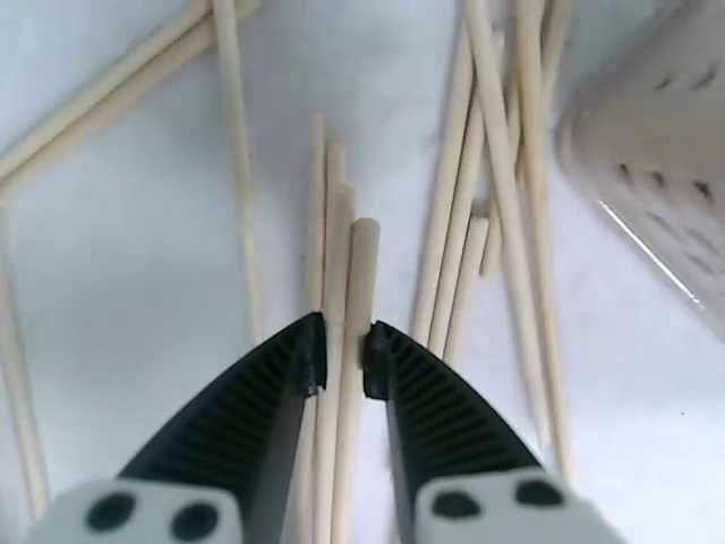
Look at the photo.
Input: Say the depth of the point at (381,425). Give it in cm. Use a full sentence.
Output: The point at (381,425) sits 18.5 centimetres from the camera.
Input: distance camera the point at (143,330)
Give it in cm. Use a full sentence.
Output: The point at (143,330) is at a depth of 17.7 centimetres.
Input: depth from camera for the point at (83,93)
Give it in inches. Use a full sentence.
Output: The point at (83,93) sits 6.1 inches from the camera.
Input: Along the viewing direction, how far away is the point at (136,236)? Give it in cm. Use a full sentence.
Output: The point at (136,236) sits 16.8 centimetres from the camera.
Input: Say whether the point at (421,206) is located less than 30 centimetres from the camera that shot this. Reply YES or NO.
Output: YES
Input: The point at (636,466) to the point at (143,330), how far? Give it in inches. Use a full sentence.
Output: The actual distance between the point at (636,466) and the point at (143,330) is close to 7.2 inches.
